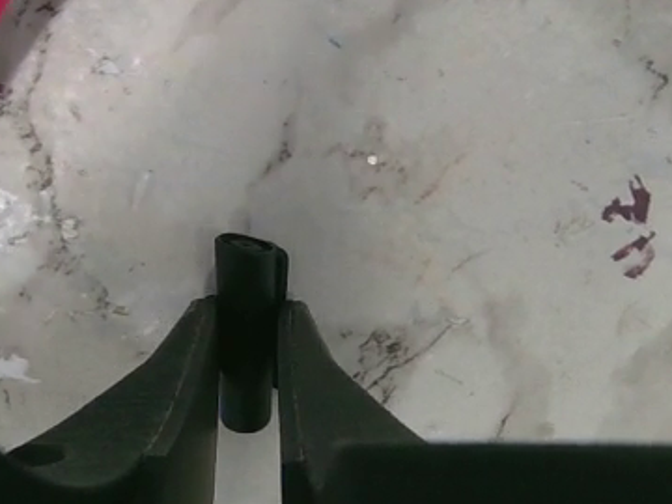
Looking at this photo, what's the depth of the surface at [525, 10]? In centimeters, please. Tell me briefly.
It's 13.5 centimeters away.

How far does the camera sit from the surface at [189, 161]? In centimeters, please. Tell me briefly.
It's roughly 13.9 centimeters from the lens.

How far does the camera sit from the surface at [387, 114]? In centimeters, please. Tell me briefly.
Its depth is about 14.0 centimeters.

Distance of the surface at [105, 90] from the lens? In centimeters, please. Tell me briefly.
About 13.2 centimeters from the camera.

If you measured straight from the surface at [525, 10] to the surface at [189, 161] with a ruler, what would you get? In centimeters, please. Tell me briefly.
Estimated: 6.8 centimeters.

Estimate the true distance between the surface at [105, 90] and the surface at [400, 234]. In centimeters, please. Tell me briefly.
Just about 6.4 centimeters.

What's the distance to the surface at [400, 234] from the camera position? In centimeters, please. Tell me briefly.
Estimated at 14.9 centimeters.

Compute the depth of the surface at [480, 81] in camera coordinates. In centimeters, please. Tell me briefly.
The surface at [480, 81] sits about 13.9 centimeters away.

